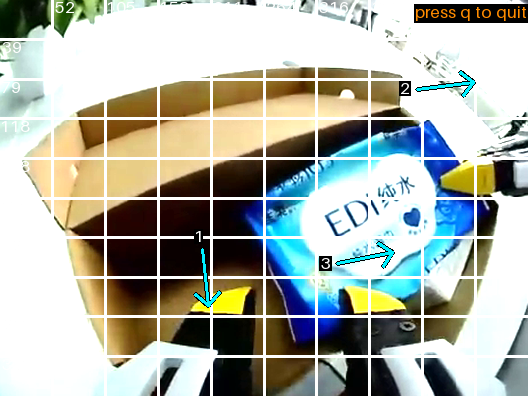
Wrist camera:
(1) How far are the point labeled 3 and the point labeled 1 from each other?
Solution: My estimate is 4.4 inches.
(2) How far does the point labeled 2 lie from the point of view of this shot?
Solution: The depth is 54.9 inches.
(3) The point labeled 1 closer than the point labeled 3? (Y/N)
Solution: Y
